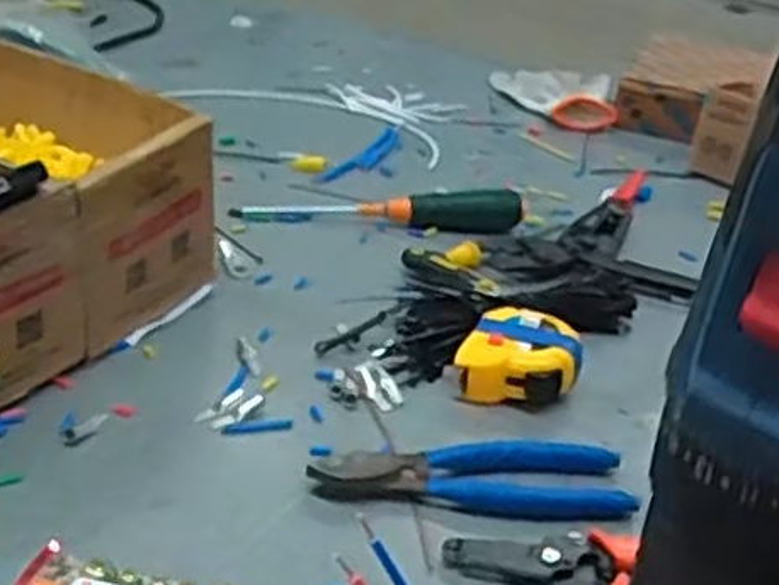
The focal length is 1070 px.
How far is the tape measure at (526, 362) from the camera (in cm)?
63.8
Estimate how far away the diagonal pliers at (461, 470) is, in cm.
54.5
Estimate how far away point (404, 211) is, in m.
0.825
